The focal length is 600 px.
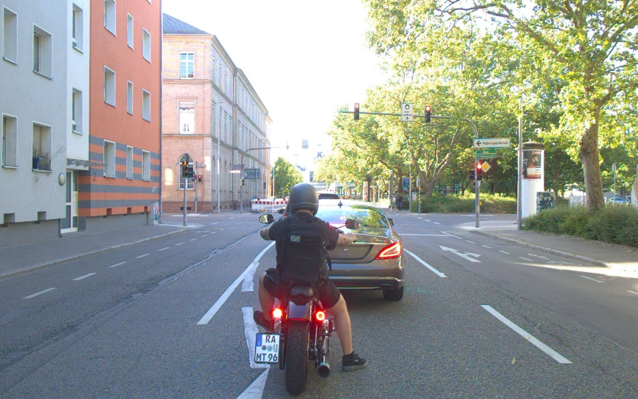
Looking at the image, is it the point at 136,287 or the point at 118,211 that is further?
the point at 118,211

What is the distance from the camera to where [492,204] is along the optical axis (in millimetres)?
51763

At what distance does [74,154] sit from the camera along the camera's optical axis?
68.0 feet

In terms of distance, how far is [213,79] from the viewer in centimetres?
5048

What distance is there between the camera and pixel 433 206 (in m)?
54.4

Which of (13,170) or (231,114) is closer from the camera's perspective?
(13,170)

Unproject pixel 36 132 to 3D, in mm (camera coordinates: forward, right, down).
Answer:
(18375, -8544, -1941)

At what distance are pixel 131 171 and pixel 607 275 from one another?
67.7ft

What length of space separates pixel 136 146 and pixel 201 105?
21.6m

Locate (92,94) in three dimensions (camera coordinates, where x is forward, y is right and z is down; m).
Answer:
(22.13, -8.29, -3.68)

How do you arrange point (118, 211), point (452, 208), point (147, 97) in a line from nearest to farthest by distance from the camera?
point (118, 211) → point (147, 97) → point (452, 208)

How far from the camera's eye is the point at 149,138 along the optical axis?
29366 mm

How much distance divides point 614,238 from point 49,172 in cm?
1746

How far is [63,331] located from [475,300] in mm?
5632

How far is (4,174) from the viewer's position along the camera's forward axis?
52.5 feet

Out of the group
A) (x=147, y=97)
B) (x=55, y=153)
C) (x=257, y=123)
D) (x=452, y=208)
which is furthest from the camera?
(x=257, y=123)

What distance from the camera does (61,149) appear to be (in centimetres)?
1942

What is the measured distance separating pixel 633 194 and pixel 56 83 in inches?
718

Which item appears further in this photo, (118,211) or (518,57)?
(118,211)

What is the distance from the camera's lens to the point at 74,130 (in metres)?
21.4

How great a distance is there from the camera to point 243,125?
65.6 meters

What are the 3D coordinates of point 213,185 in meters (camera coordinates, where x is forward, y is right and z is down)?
(50.74, -8.90, -1.11)

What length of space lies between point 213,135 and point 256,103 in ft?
95.9
